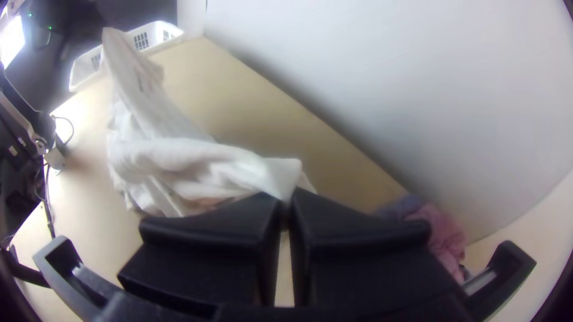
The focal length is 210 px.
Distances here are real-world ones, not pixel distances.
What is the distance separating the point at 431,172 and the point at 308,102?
0.538m

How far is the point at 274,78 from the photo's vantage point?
88.5 centimetres

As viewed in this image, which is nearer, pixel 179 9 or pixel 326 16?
pixel 326 16

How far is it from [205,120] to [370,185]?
1.431 feet

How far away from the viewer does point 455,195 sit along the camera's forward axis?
52.2 centimetres

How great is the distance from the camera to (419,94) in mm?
496

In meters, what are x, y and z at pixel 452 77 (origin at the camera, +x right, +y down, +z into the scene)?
(0.448, -0.160, 0.404)

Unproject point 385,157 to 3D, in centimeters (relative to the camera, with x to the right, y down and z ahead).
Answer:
(35.3, 7.3, 67.4)

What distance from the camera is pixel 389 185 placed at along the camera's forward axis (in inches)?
18.57

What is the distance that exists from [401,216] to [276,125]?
0.366m

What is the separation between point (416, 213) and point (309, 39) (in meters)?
0.634

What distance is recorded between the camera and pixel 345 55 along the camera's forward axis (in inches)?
23.94

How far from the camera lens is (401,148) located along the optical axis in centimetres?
61.4

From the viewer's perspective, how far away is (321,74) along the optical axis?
2.334 ft

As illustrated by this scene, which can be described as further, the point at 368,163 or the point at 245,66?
the point at 245,66

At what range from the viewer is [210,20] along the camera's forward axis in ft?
3.381

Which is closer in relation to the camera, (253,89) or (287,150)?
(287,150)
